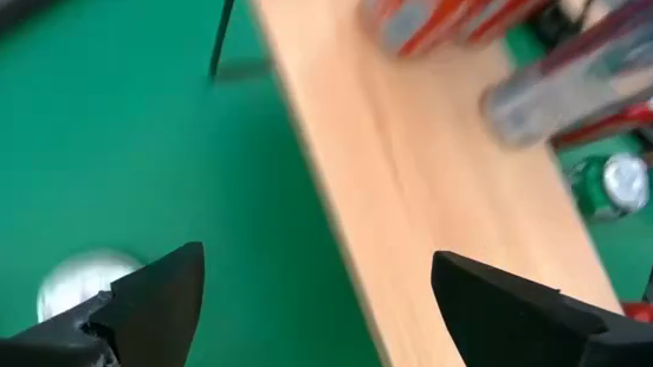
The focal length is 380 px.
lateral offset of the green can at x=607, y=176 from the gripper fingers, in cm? right: 29.0
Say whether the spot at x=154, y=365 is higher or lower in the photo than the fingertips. lower
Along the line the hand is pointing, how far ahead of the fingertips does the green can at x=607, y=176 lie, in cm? 24.0
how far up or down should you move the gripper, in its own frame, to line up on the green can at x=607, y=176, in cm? down: 4.6
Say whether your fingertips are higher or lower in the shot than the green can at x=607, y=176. lower
